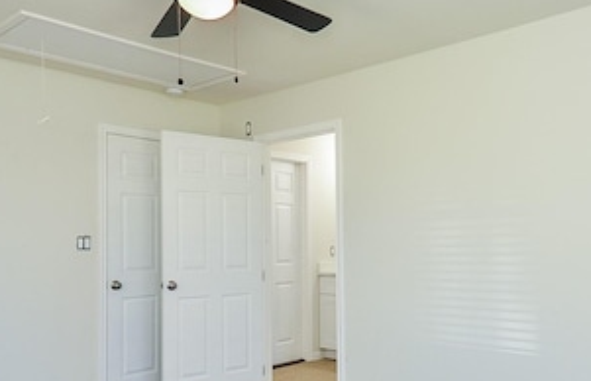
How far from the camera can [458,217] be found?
3.64m

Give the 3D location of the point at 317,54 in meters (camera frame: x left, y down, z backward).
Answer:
(-0.15, -0.86, -3.94)

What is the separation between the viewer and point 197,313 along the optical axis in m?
4.52

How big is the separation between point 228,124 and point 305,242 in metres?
1.58

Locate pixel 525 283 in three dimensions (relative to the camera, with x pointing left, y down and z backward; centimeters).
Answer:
(-134, 55, -327)

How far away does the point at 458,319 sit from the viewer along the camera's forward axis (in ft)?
11.7

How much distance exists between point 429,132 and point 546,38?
0.88 metres

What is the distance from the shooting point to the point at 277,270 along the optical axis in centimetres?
599

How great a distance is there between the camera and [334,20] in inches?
133

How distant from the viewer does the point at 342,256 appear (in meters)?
4.29

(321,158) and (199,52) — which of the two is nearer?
(199,52)

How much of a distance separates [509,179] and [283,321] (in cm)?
324

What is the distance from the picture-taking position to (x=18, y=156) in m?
4.14

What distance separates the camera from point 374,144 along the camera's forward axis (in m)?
4.18

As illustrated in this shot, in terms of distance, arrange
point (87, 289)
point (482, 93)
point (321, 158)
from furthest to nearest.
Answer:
point (321, 158)
point (87, 289)
point (482, 93)

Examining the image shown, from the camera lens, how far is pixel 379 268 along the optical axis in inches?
160

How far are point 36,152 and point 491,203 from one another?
10.2 ft

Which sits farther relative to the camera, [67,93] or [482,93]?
[67,93]

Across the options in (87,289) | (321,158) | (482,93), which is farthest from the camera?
(321,158)

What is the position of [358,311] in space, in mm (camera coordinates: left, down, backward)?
(-468, 902, -4165)

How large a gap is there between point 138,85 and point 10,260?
1.65 meters

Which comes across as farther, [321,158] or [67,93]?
[321,158]

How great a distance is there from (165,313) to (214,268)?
0.55 meters
